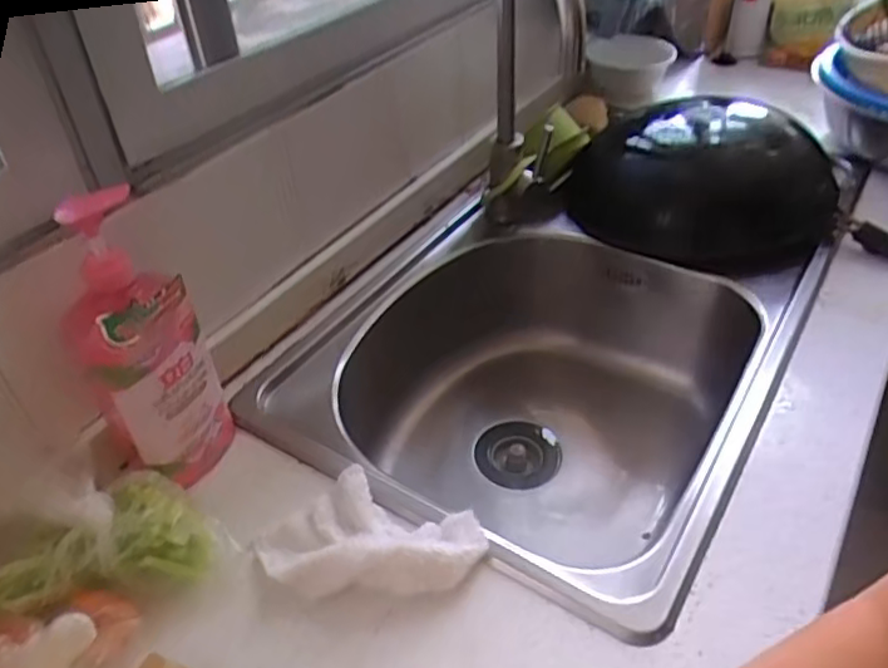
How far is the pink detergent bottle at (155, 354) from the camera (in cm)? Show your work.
Opposite edges: (81, 195), (190, 487)
True span: about 25.6 cm
Apparent span = sqrt((190 - 81)^2 + (487 - 195)^2) = 312 px
Focal length: about 700 px
Distance = focal length * true span / apparent span = 700 * 25.6 / 312 = 57.4 cm
